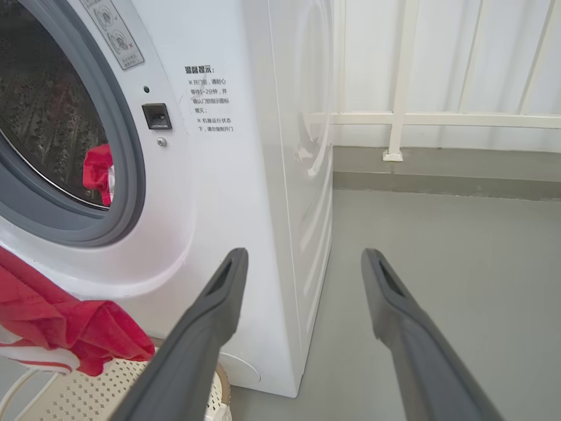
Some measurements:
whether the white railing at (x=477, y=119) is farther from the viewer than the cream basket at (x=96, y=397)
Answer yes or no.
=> yes
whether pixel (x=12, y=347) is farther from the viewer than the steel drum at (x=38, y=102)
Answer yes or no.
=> no
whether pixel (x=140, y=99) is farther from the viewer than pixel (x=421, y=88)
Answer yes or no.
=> no
